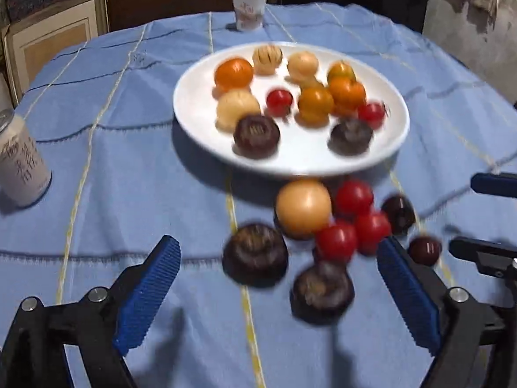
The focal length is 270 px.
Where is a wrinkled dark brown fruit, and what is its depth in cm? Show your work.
Position in the image: (256, 255)
Edges: (223, 250), (288, 259)
Size in the image = √((288 − 223)² + (259 − 250)²) = 66 px
Real size ≈ 4.3 cm
Depth = focal length × real size / size in the image = 270 × 4.3 / 66 = 17.6 cm
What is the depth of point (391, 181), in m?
0.247
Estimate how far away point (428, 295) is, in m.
0.070
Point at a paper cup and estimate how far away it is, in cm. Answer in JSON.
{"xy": [249, 2], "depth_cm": 45.1}
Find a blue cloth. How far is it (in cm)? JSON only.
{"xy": [339, 386], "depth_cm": 12.4}
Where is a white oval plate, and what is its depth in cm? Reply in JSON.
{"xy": [302, 153], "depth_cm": 25.4}
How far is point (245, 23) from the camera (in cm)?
48.8
